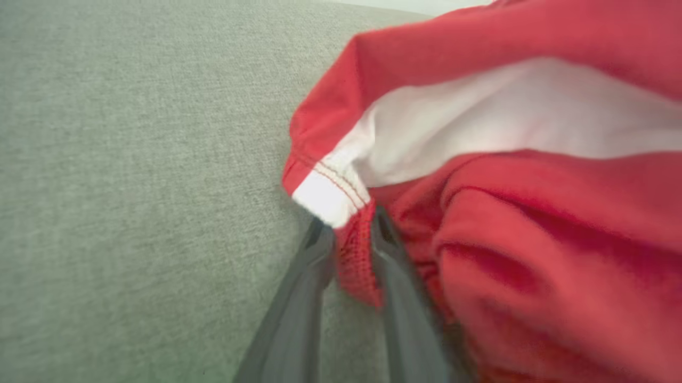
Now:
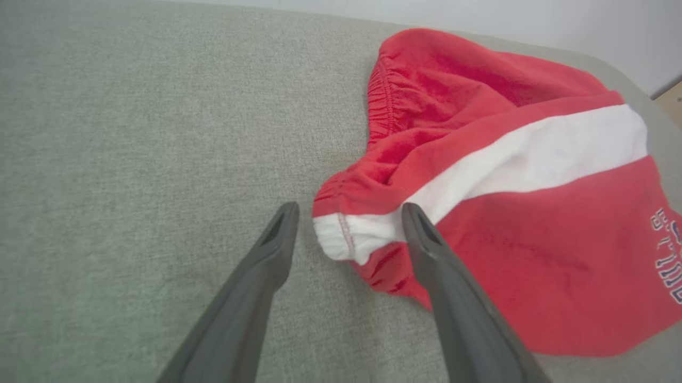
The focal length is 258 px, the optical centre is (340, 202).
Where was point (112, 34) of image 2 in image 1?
out of view
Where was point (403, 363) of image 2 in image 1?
out of view
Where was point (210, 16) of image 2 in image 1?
out of view
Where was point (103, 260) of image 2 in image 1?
out of view
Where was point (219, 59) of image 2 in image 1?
out of view
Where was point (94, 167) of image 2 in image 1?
out of view
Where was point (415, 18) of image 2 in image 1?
out of view
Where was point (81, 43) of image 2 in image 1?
out of view
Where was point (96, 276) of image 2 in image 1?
out of view
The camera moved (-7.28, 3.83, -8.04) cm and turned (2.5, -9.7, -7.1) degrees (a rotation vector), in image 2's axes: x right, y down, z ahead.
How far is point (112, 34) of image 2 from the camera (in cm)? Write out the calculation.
Match in image 1: out of view, so can't triangulate
Depth: about 16.8 cm
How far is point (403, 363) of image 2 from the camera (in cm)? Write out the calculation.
Match in image 1: out of view, so can't triangulate
Depth: about 11.8 cm
